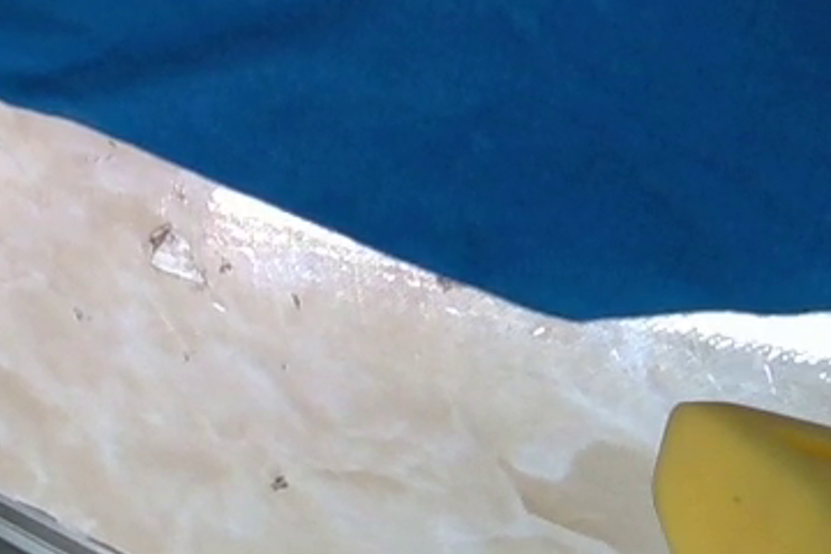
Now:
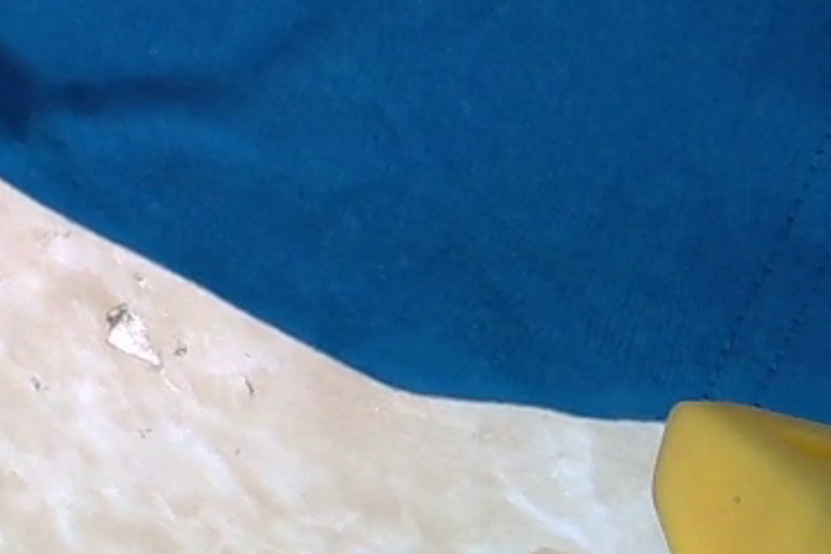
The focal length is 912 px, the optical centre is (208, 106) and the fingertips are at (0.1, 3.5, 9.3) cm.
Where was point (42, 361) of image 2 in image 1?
[85, 290]
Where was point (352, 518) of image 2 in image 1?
[401, 426]
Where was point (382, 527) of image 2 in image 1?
[431, 433]
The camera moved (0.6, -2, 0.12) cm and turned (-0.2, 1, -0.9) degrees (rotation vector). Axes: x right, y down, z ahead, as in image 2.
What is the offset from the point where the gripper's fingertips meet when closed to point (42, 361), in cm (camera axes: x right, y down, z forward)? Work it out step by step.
Match in image 1: (85, 290)
Lens distortion: small
With the camera's turn undone = (85, 290) rotated by (0.2, -1, 0.9) degrees = (66, 285)
Shift in y = 285 - 361 = -76 px
Pixels from centre = 285 - 106 = 179 px
Depth = (focal length · move down - pixels from centre · move ahead) / shift = (912 · (-2) - 179 · 0.12) / (-76) = (-1824 - 21.48) / (-76) = -1845.48 / (-76) = 24.3 cm
Right of the camera = (x - centre x) · depth / focal length = (42 - 208) · 24.3 / 912 = -4.4 cm
Down from the camera = (y - centre y) · depth / focal length = (361 - 106) · 24.3 / 912 = 6.8 cm
Offset = (right, down, depth) - fingertips = (-4.4, 6.8, 24.3) - (0.1, 3.5, 9.3) = (-4.5, 3.3, 15.0) cm
Between the fingers? no
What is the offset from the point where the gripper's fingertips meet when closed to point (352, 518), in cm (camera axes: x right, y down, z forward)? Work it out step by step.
Match in image 1: (401, 426)
Lens distortion: small
With the camera's turn undone = (401, 426) rotated by (0.2, -1, 0.9) degrees = (379, 424)
Shift in y = 424 - 518 = -94 px
Pixels from centre = 424 - 106 = 318 px
Depth = (focal length · move down - pixels from centre · move ahead) / shift = (912 · (-2) - 318 · 0.12) / (-94) = (-1824 - 38.16) / (-94) = -1862.16 / (-94) = 19.8 cm
Right of the camera = (x - centre x) · depth / focal length = (352 - 208) · 19.8 / 912 = 3.1 cm
Down from the camera = (y - centre y) · depth / focal length = (518 - 106) · 19.8 / 912 = 8.9 cm
Offset = (right, down, depth) - fingertips = (3.1, 8.9, 19.8) - (0.1, 3.5, 9.3) = (3.0, 5.4, 10.5) cm
Between the fingers? no
